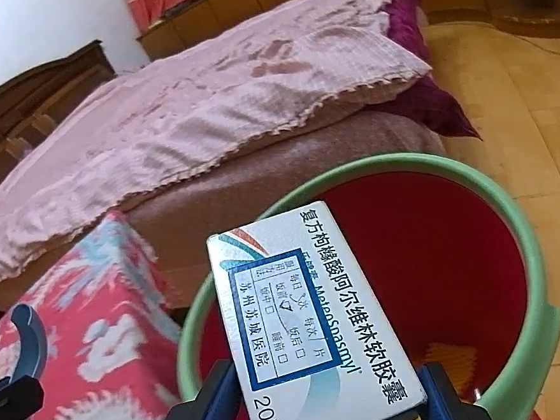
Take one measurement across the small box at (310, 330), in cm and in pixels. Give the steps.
Actual size ≈ 4.8 cm
Edges: (233, 359), (379, 305)
Apparent size = √((379 − 233)² + (359 − 305)²) = 156 px
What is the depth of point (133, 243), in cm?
42.9
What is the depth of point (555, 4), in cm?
156.6
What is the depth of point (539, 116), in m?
1.185
